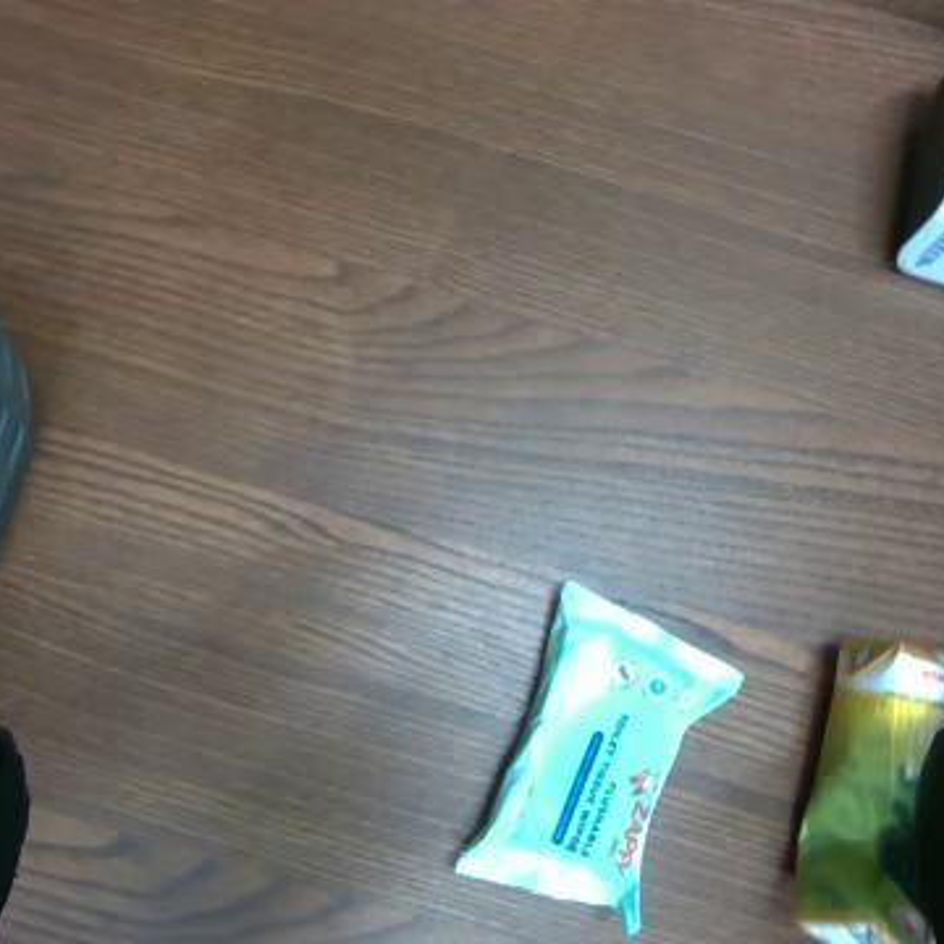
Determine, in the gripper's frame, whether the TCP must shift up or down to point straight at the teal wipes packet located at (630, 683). Down.
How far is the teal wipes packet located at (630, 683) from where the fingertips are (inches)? ~11.6 in.
